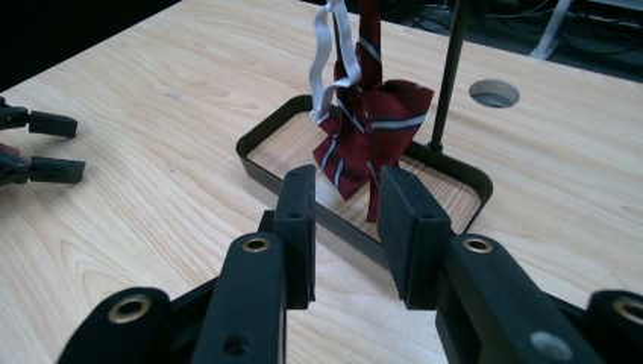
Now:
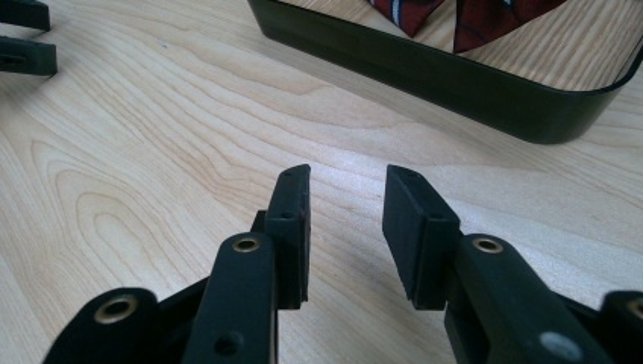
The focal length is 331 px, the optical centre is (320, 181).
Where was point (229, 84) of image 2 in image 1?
[221, 212]
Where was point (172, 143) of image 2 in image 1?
[176, 257]
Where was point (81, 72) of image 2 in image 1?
[102, 182]
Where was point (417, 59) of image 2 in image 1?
[344, 226]
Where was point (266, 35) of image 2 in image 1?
[249, 175]
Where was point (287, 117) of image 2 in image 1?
hidden
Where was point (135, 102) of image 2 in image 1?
[148, 217]
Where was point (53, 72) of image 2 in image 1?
[79, 179]
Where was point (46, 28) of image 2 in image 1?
[71, 136]
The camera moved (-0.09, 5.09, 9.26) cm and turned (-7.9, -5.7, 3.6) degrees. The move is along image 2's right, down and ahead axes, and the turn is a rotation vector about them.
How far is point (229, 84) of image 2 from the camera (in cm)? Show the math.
Same point in image 1: (221, 212)
Lens distortion: small
Without the rotation = (221, 212) rotated by (7.9, 5.7, -3.6) degrees = (257, 171)
Disparity in y = 171 − 84 = 87 px
Pixels from centre = 171 − 181 = -10 px
Depth = (focal length × move down − pixels from centre × move ahead) / disparity = (331 × 5.09 − (-10) × 9.26) / 87 = (1684.79 − (-92.6)) / 87 = 1777.39 / 87 = 20.4 cm
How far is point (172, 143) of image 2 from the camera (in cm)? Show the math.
Same point in image 1: (176, 257)
Lens distortion: small
Without the rotation = (176, 257) rotated by (7.9, 5.7, -3.6) degrees = (220, 216)
Disparity in y = 216 − 143 = 73 px
Pixels from centre = 216 − 181 = 35 px
Depth = (focal length × move down − pixels from centre × move ahead) / disparity = (331 × 5.09 − 35 × 9.26) / 73 = (1684.79 − 324.1) / 73 = 1360.69 / 73 = 18.6 cm
